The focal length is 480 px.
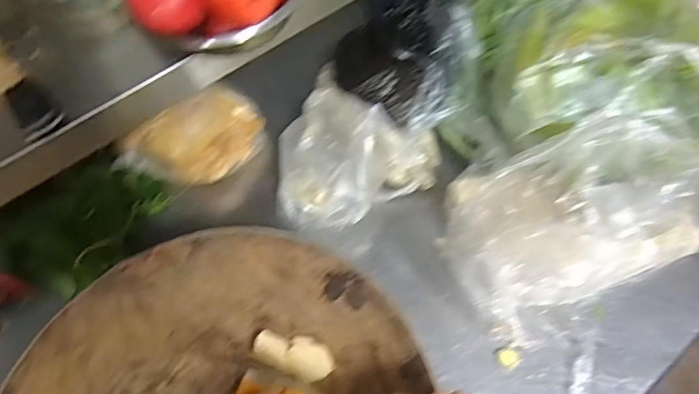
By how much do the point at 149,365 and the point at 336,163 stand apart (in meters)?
0.327

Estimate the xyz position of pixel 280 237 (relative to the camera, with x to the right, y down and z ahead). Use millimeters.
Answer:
(-84, 50, 589)

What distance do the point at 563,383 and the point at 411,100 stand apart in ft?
1.332

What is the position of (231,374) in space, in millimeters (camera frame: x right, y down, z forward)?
(-123, 184, 502)

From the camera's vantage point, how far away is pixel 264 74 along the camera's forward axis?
32.30 inches

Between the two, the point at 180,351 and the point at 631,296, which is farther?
the point at 631,296

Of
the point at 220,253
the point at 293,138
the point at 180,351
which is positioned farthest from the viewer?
the point at 293,138

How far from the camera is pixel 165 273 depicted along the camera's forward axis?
1.856 feet

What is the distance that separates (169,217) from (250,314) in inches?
9.44

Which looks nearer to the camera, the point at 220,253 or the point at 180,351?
the point at 180,351

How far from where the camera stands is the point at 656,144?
45.9 centimetres

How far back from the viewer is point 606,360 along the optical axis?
574 mm

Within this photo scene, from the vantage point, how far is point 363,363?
1.683ft

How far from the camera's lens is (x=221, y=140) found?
0.684m

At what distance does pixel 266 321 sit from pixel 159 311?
122 mm

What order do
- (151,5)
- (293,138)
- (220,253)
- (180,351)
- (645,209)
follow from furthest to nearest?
(293,138) > (220,253) > (180,351) > (645,209) > (151,5)

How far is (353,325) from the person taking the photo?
53.6 cm

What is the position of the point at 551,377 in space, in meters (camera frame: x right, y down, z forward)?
(0.238, 0.213, 0.571)

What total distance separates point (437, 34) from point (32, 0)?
49.2cm

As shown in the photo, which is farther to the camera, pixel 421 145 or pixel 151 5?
pixel 421 145

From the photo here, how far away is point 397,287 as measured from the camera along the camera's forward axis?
65.2cm

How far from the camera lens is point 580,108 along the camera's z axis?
52.3cm

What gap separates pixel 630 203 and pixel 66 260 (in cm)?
67.1
